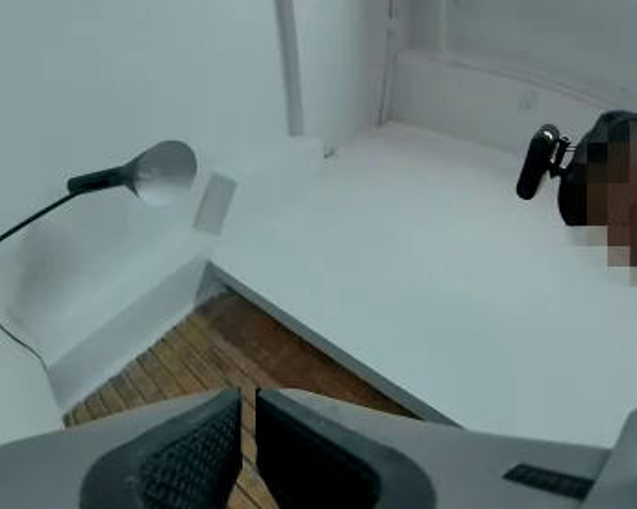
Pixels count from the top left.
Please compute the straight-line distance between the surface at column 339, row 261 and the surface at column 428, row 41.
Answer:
About 152.8 cm.
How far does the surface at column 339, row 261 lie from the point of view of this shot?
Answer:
About 92.1 cm.
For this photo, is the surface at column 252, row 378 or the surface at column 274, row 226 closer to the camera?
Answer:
The surface at column 252, row 378.
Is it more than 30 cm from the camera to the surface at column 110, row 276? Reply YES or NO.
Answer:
YES.
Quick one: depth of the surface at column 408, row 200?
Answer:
About 117.7 cm.
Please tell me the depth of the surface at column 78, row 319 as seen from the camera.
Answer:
About 63.3 cm.
